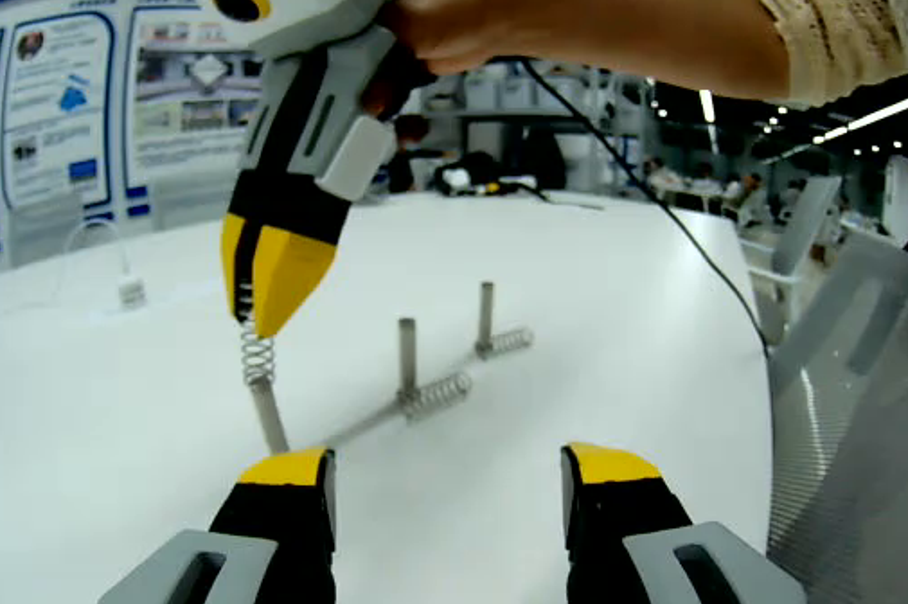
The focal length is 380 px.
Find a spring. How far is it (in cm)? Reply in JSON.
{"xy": [421, 401], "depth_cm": 23.6}
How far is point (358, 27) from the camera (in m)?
0.120
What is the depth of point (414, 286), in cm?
45.9
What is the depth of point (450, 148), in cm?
326.2
